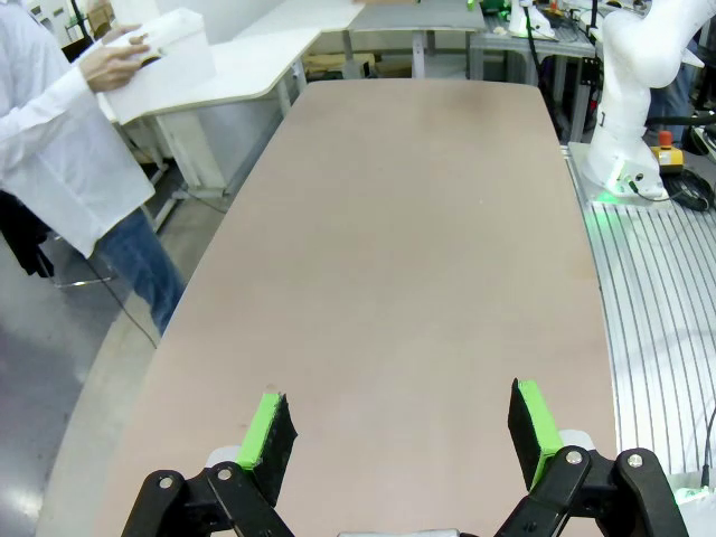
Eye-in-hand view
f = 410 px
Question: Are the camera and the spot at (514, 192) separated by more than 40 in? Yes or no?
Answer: No

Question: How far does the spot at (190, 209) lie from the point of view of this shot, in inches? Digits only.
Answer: 86

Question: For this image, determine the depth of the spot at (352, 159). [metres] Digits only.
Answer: 0.75

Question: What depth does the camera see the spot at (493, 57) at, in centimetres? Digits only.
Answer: 261

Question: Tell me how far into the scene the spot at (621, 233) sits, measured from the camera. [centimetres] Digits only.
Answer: 73

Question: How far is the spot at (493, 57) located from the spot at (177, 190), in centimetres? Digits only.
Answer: 240

